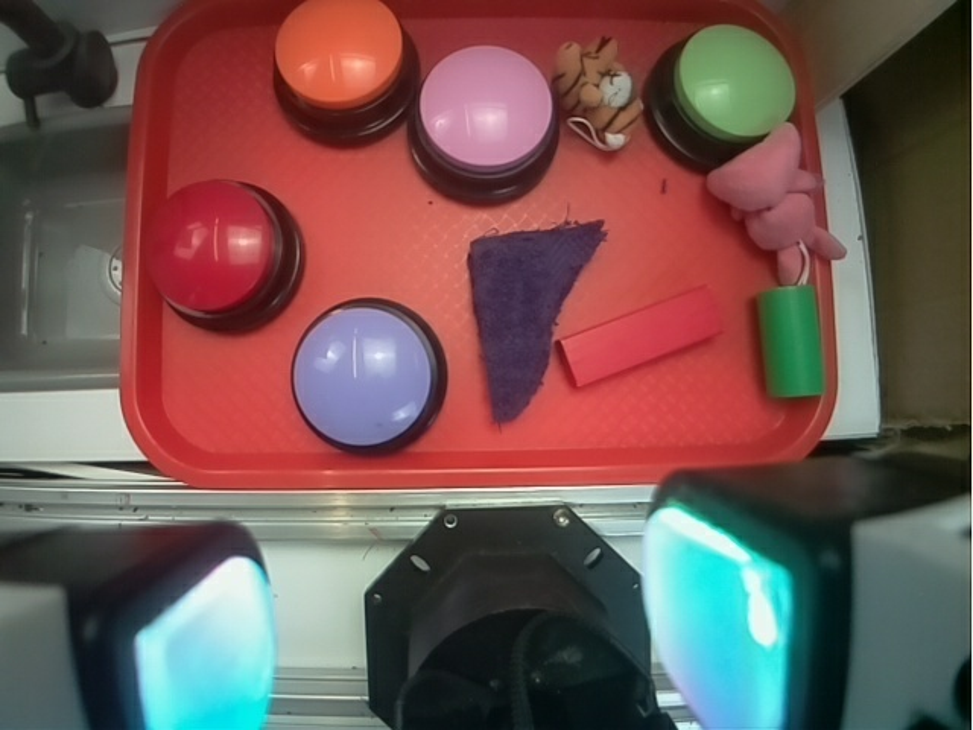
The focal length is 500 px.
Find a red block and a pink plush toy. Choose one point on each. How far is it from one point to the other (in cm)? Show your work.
Red block: at (642, 338), depth ≈ 28.1 cm
Pink plush toy: at (774, 192), depth ≈ 25.8 cm
Difference across the image ≈ 10.2 cm
Depth difference = 28.1 − 25.8 = 2.3 cm
Straight-line distance = √(difference across the image² + depth difference²) = √(10.2² + 2.3²) = 10.5 cm
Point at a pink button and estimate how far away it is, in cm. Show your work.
Pixel: (487, 113)
Opposite edges: (417, 112), (554, 112)
Apparent size = 554 − 417 = 137 px
Actual size ≈ 7.3 cm
Distance from the camera = focal length × actual size / apparent size = 500 × 7.3 / 137 = 26.6 cm
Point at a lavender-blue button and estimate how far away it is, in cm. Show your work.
Pixel: (365, 370)
Opposite edges: (292, 376), (444, 376)
Apparent size = 444 − 292 = 152 px
Actual size ≈ 8.0 cm
Distance from the camera = focal length × actual size / apparent size = 500 × 8.0 / 152 = 26.3 cm
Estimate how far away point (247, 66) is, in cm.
29.8
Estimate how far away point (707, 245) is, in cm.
29.7
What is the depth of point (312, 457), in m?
0.286
